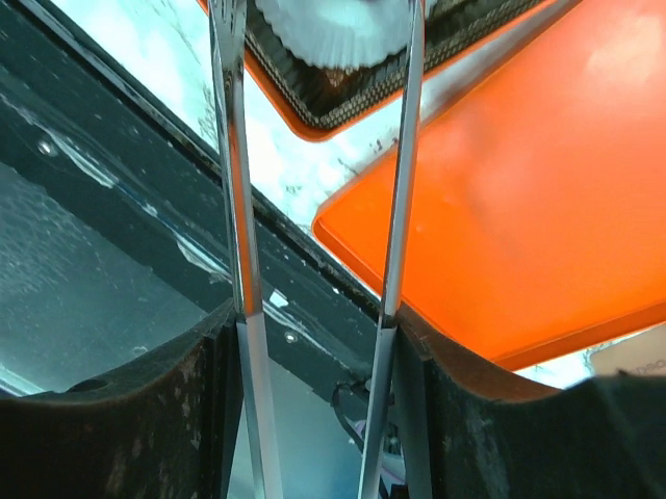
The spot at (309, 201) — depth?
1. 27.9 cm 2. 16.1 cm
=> 1
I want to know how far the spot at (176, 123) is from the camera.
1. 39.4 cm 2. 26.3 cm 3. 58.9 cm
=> 2
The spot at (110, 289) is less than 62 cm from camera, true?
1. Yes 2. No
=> 1
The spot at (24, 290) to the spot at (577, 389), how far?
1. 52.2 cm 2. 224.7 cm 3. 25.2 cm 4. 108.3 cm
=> 1
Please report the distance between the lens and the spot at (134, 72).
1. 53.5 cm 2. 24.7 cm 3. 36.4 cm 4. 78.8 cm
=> 2
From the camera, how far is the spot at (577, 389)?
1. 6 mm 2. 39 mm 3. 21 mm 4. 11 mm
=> 2
